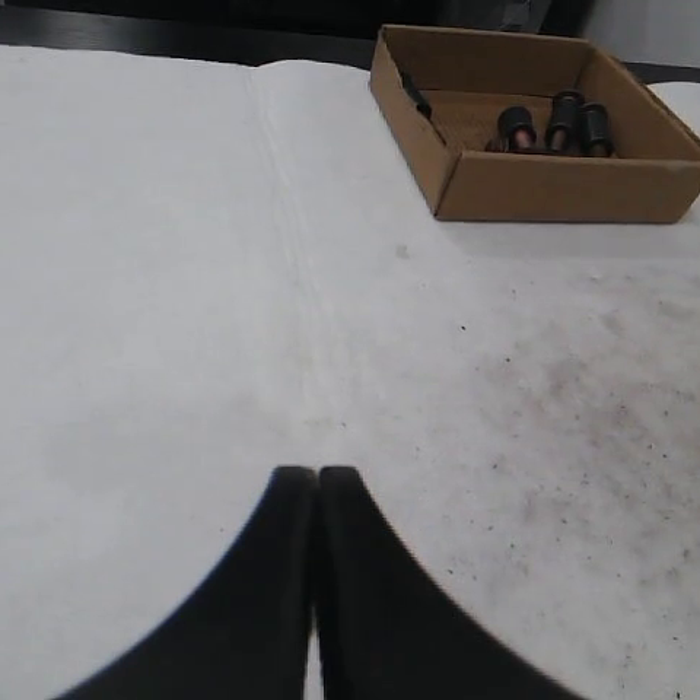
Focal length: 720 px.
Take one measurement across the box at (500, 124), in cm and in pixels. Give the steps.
Actual size ≈ 17.6 cm
Edges: (387, 122), (689, 128)
Size in the image = √((689 - 387)² + (128 - 122)²) = 302 px
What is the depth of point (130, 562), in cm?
22.3
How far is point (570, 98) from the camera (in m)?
0.474
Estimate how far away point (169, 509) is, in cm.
23.8
